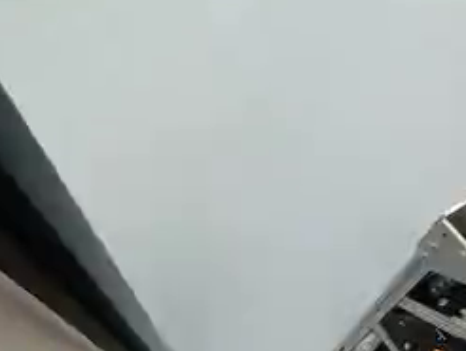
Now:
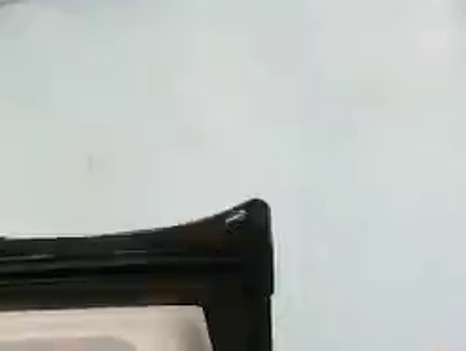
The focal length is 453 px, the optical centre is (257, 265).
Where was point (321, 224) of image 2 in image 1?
[274, 51]
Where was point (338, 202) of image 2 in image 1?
[297, 24]
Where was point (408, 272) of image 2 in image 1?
[365, 115]
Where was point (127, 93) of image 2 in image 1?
out of view
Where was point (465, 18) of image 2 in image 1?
out of view
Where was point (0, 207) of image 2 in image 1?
out of view
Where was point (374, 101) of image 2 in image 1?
out of view
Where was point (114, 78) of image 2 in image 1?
out of view
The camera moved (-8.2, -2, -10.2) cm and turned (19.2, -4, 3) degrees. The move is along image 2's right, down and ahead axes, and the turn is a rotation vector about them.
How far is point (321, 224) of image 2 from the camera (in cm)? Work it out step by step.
Match in image 1: (274, 51)
Lens distortion: small
Without the rotation = (274, 51) rotated by (-19.2, 4, -3) degrees = (297, 215)
Parallax in x = 297 - 321 = -24 px
Pixels from centre = 297 - 257 = 40 px
Depth = (focal length * move right - pixels from centre * move ahead) / parallax = (453 * (-8.2) - 40 * (-10.2)) / (-24) = (-3714.6 - (-408)) / (-24) = -3306.6 / (-24) = 137.8 cm
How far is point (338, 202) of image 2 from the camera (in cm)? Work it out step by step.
Match in image 1: (297, 24)
Lens distortion: small
Without the rotation = (297, 24) rotated by (-19.2, 4, -3) degrees = (316, 191)
Parallax in x = 316 - 338 = -22 px
Pixels from centre = 316 - 257 = 59 px
Depth = (focal length * move right - pixels from centre * move ahead) / parallax = (453 * (-8.2) - 59 * (-10.2)) / (-22) = (-3714.6 - (-601.8)) / (-22) = -3112.8 / (-22) = 141.5 cm
